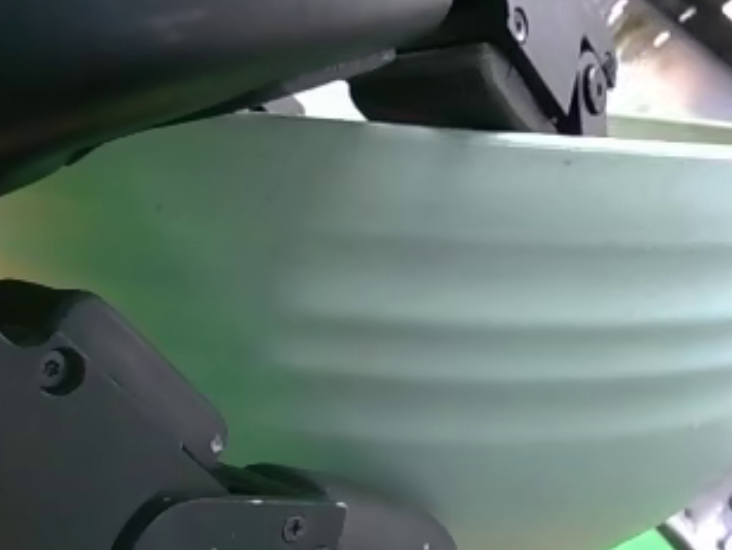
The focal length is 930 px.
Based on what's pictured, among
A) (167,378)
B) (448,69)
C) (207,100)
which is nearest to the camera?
(207,100)

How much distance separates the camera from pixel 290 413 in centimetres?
14.3

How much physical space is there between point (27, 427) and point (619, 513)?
10.8 cm

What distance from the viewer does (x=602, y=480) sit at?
0.516ft

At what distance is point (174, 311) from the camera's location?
0.469ft

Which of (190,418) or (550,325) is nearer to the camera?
(190,418)

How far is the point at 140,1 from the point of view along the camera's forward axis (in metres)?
0.075

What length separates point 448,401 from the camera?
0.468 ft

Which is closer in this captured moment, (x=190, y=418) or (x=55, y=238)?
(x=190, y=418)

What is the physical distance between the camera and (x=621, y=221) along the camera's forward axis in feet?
0.439

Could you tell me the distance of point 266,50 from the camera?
8.5 cm

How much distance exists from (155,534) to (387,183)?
2.16 inches

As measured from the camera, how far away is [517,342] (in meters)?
0.139

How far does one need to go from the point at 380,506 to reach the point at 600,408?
0.040 metres

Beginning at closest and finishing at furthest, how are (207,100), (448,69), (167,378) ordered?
(207,100)
(167,378)
(448,69)

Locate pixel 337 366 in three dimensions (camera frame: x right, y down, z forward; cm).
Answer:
(-0.4, 1.4, 14.1)

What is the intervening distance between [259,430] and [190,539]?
3.4 cm

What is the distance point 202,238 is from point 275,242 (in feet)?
0.035

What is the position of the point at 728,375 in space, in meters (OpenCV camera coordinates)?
(0.064, 0.018, 0.158)

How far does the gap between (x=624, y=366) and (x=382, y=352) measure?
3.9cm

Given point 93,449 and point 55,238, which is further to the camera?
point 55,238

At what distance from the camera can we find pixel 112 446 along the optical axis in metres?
0.106

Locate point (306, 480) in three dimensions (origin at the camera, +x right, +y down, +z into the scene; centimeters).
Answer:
(-0.8, 2.8, 12.7)
